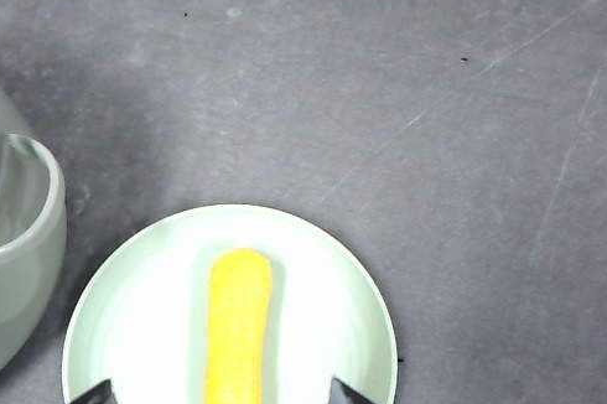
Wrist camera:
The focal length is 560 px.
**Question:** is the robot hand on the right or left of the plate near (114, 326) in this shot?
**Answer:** Right.

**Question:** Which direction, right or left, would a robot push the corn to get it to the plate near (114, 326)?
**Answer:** Left.

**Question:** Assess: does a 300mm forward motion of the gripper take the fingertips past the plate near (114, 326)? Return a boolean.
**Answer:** True

